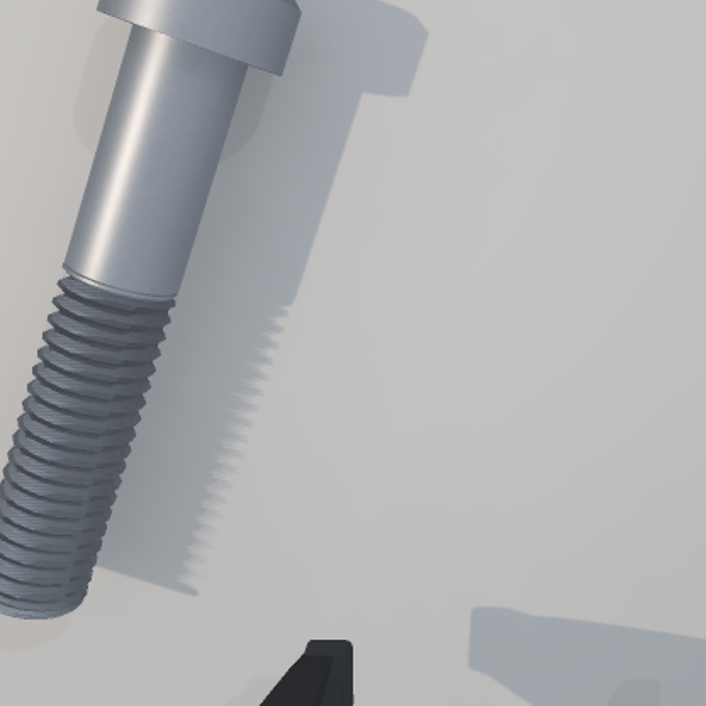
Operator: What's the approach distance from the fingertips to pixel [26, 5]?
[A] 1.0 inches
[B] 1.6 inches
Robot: [A] 1.0 inches
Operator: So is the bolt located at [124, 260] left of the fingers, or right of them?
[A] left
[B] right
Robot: [A] left
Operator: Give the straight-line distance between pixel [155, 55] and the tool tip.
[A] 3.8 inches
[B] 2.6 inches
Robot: [A] 3.8 inches
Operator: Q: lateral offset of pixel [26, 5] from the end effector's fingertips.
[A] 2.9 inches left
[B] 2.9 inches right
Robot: [A] 2.9 inches left
